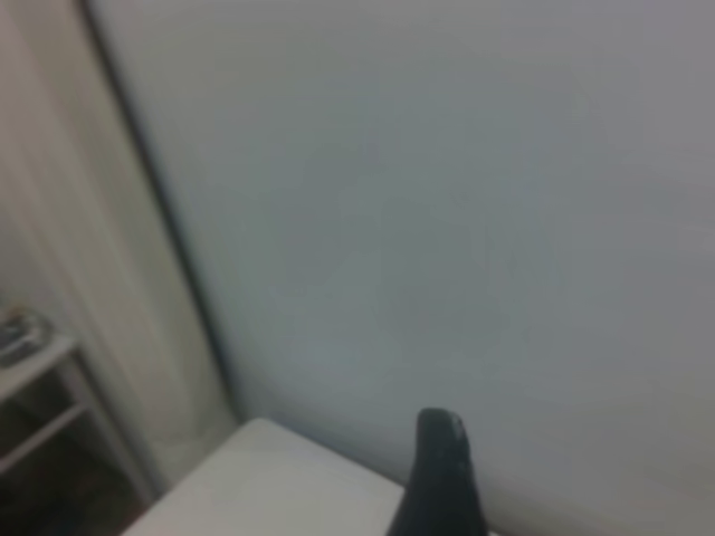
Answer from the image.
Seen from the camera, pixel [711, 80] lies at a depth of 43.9 cm.
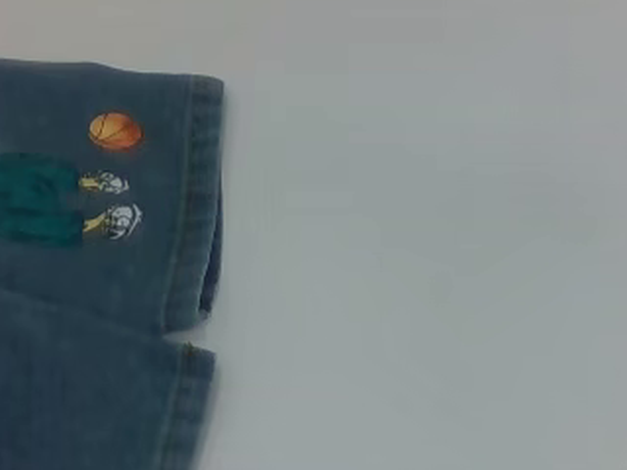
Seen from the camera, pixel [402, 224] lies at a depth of 60.4 cm.
